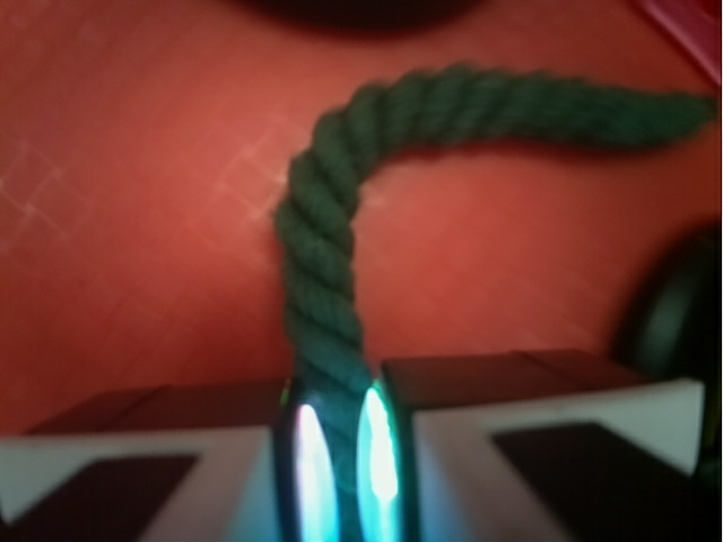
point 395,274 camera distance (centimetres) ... 8.3
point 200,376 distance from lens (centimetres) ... 7.6
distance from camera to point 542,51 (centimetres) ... 9.0
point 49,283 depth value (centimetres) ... 7.2
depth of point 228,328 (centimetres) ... 7.7
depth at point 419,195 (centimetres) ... 8.4
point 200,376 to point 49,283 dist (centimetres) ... 3.6
